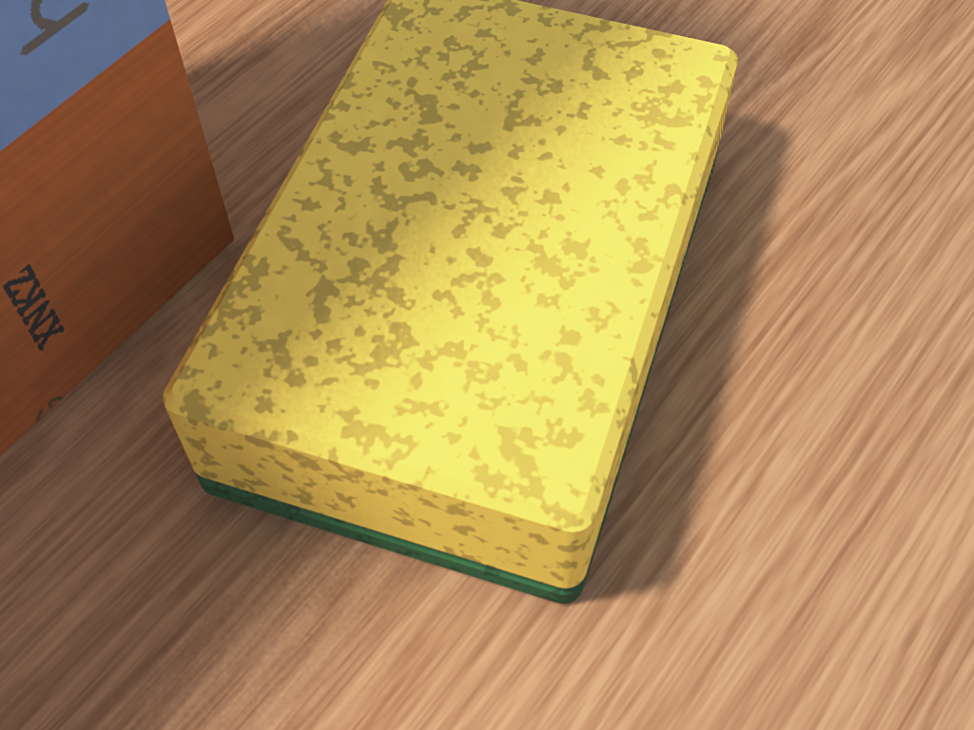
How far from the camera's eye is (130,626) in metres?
0.203

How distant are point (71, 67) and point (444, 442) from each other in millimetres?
84

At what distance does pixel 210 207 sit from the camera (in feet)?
0.774

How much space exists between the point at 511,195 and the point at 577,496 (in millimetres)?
62

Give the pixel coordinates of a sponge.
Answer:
(462, 289)

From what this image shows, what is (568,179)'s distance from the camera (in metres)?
0.216

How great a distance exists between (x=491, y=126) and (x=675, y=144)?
0.035 m

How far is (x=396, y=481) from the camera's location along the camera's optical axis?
0.185 meters

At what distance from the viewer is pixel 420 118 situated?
0.736 feet

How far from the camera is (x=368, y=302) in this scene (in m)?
0.201

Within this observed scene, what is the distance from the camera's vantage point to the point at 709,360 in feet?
0.762

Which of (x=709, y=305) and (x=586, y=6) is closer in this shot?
(x=709, y=305)

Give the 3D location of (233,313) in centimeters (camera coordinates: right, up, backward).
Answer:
(-4.3, 0.9, -19.9)

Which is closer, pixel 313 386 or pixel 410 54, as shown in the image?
pixel 313 386

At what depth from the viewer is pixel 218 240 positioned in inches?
9.60

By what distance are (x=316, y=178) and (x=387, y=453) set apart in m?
0.060

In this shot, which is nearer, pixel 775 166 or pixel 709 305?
pixel 709 305

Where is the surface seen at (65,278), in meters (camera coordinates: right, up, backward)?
(-0.075, 0.015, -0.210)
